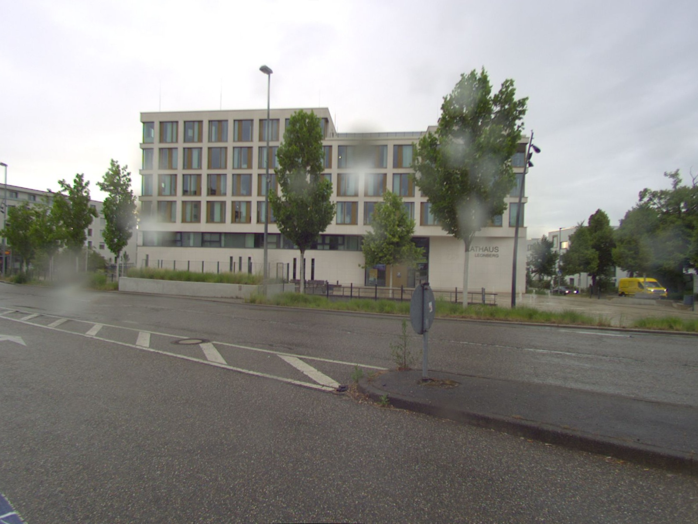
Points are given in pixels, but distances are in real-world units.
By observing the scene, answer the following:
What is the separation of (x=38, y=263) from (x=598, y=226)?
279 feet

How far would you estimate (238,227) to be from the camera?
172 feet

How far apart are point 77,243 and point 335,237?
99.4 ft

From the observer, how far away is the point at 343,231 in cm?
5147

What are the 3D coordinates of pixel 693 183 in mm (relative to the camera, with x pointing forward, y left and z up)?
(55286, -41056, 9107)

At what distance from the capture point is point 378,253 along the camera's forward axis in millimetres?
28319

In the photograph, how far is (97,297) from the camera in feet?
67.4

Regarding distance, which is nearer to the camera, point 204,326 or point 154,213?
point 204,326

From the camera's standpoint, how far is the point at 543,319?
12.5 metres

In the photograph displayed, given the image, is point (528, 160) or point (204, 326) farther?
point (528, 160)

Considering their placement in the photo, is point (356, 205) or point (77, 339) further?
point (356, 205)

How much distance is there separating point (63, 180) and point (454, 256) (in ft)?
131

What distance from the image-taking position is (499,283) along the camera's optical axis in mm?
50721

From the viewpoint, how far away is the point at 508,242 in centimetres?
5051

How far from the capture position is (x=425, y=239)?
54.2 metres

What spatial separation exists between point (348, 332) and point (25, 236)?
3024cm

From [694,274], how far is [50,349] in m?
71.5

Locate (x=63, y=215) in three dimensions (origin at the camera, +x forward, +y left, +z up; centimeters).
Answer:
(2714, 1865, 299)

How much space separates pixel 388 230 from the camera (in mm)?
27987

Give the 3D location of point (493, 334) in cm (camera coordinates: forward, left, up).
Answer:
(1006, -322, -159)

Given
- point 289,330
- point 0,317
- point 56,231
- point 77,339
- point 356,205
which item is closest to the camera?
point 77,339

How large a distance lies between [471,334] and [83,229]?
91.4 ft

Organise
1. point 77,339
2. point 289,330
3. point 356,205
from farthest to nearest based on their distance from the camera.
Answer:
point 356,205
point 289,330
point 77,339
